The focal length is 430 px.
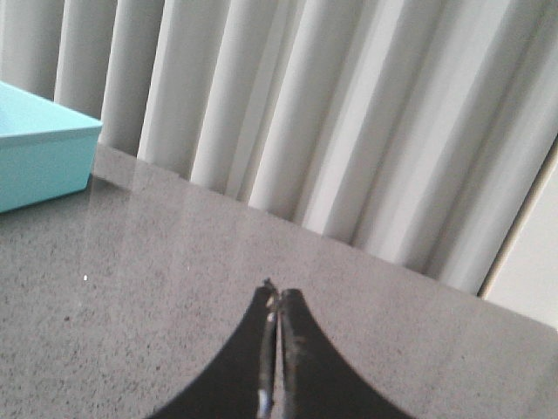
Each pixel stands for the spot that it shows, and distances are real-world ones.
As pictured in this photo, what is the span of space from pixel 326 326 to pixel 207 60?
1.637ft

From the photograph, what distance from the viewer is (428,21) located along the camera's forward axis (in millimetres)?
630

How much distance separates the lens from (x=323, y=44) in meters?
0.663

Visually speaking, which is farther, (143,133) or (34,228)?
(143,133)

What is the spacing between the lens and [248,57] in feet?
2.327

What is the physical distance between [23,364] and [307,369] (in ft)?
1.123

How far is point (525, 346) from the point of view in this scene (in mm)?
575

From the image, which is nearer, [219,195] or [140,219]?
[140,219]

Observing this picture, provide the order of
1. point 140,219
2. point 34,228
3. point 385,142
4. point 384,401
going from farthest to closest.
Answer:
1. point 385,142
2. point 140,219
3. point 34,228
4. point 384,401

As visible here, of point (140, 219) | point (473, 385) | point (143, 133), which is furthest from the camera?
point (143, 133)

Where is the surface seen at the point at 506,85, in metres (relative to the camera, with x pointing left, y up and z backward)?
(-0.327, 0.167, -0.626)

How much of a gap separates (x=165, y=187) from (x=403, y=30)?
1.480ft

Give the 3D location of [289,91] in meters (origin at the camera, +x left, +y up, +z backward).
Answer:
(-0.012, 0.175, -0.685)

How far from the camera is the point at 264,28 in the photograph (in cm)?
69.8

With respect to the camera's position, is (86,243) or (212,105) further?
(212,105)

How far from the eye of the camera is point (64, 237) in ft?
1.658

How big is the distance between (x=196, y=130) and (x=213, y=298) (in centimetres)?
40.3

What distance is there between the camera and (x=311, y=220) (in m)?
0.747

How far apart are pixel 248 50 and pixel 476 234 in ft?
1.535

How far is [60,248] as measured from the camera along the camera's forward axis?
48.5 cm

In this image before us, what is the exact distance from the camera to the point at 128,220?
58.7 centimetres

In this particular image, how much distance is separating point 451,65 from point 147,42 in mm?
517

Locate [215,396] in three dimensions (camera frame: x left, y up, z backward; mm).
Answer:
(10, -30, -66)
